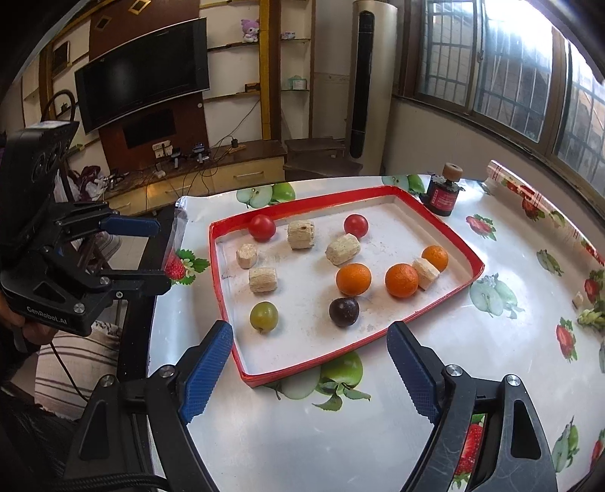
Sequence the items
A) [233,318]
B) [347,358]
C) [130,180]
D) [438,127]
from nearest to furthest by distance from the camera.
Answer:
[347,358] < [233,318] < [438,127] < [130,180]

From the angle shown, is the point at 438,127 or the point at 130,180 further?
the point at 130,180

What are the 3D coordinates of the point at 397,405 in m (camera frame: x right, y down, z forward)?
(0.075, 0.121, 0.158)

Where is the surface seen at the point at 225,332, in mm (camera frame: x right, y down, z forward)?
(-41, 35, 105)

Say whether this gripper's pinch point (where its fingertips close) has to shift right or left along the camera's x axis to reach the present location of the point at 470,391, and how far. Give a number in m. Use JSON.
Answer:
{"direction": "right", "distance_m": 0.056}

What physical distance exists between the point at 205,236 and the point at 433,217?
32.7cm

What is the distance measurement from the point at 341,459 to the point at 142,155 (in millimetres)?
2372

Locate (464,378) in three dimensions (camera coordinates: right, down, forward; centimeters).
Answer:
(5.8, 4.4, 6.4)

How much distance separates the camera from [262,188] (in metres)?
0.356

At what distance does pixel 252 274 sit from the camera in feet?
0.734

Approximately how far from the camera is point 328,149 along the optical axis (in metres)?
1.423

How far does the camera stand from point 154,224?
17.9 cm

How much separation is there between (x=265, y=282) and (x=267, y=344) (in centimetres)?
6.1

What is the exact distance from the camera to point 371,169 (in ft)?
6.544

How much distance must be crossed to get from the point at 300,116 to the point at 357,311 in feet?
6.813

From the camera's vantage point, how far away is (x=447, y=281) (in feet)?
0.821

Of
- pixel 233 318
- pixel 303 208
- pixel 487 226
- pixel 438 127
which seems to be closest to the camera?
pixel 233 318

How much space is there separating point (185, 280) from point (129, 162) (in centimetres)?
220.7

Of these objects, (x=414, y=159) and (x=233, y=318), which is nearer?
(x=233, y=318)

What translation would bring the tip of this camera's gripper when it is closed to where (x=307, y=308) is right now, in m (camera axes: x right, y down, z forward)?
(-0.002, 0.011, 0.096)

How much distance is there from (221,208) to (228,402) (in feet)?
0.890

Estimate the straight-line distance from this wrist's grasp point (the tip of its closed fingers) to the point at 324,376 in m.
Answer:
0.080

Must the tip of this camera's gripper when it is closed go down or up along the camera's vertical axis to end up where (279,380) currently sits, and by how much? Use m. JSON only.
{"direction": "down", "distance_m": 0.064}

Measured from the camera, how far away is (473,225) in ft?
1.137

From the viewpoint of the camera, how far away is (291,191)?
14.22 inches

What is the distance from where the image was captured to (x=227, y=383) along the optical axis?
170mm

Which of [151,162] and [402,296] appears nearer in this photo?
[402,296]
